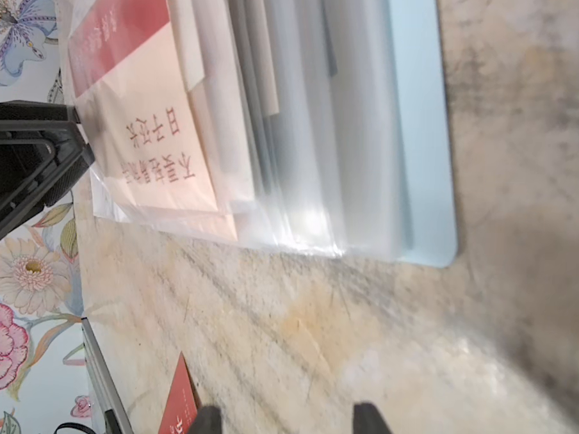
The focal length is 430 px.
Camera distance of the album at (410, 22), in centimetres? 10.2cm
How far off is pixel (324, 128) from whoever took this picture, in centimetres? 12.2cm
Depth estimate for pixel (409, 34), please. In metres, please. 0.102m
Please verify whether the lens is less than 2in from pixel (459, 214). no
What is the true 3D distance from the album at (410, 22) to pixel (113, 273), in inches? 16.9in
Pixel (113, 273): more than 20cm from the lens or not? yes
